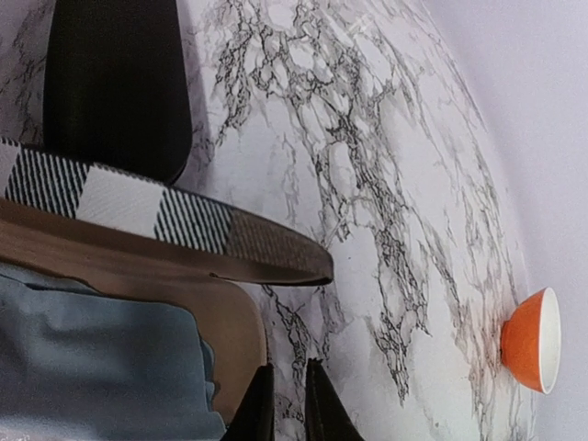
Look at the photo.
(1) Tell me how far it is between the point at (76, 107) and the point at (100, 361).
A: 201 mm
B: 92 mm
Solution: B
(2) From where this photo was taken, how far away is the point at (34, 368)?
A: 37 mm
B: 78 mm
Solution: B
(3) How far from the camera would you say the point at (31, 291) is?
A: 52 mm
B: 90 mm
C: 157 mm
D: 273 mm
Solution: B
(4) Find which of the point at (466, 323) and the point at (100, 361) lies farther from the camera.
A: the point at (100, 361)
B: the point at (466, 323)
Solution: B
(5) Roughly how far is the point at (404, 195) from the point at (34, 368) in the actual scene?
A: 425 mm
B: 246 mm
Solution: B
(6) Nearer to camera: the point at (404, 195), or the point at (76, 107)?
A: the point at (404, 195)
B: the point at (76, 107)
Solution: B
